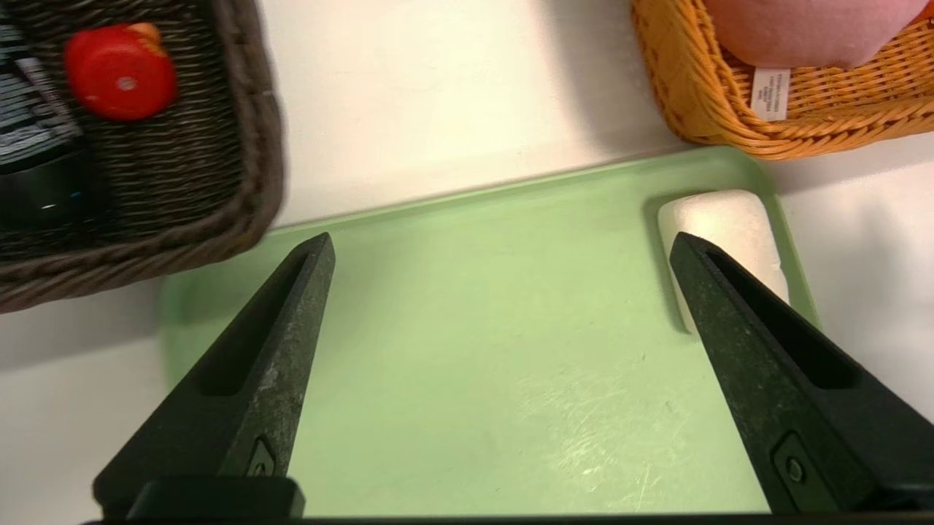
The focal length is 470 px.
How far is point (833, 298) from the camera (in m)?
0.313
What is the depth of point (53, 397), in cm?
25.1
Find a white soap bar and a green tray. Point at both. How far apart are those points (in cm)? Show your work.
White soap bar: pixel (721, 216), depth ~ 28.1 cm
Green tray: pixel (514, 396), depth ~ 27.6 cm
Difference in the image plane ~ 16.4 cm
Depth difference = 28.1 - 27.6 = 0.5 cm
Straight-line distance = sqrt(difference in the image plane**2 + depth difference**2) = sqrt(16.4**2 + 0.5**2) = 16.4 cm
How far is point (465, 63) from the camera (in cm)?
31.0
